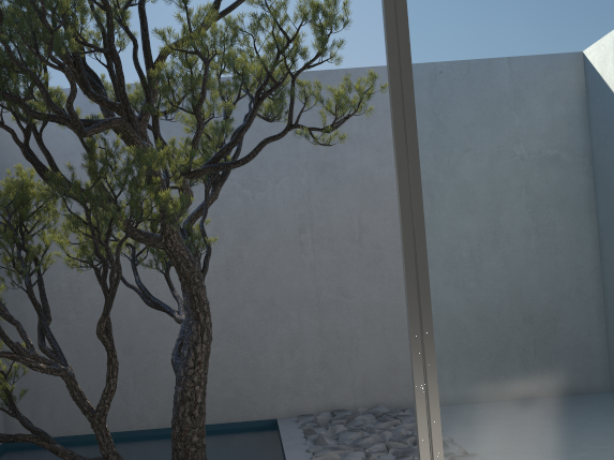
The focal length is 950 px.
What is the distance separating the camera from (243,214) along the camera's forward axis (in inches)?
298

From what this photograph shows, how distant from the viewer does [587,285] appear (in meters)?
1.74

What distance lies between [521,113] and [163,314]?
600 cm

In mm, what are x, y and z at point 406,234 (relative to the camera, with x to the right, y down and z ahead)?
(178, 8, 1708)

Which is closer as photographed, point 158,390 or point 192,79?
point 192,79

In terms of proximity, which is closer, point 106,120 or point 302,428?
point 106,120

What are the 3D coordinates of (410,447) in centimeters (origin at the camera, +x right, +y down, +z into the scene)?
(63, 132, 573)

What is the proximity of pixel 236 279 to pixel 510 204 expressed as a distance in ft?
19.3

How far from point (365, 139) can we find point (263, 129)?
2.73ft

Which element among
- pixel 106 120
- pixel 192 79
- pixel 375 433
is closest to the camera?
pixel 192 79

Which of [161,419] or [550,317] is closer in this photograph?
[550,317]

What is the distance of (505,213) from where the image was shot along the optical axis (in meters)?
1.73

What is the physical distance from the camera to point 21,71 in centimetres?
380

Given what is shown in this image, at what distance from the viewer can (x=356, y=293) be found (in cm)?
759

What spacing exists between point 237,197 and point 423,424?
5969 mm

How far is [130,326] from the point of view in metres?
7.46

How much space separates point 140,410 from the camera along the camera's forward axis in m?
7.42

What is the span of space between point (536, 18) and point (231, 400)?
6056mm

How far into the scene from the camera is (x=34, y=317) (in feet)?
24.3

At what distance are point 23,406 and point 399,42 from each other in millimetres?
6371

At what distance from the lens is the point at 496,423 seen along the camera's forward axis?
1.71m

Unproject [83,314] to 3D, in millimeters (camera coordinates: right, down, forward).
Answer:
(-1777, 672, 7441)

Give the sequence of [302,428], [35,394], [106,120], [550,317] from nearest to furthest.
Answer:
1. [550,317]
2. [106,120]
3. [302,428]
4. [35,394]
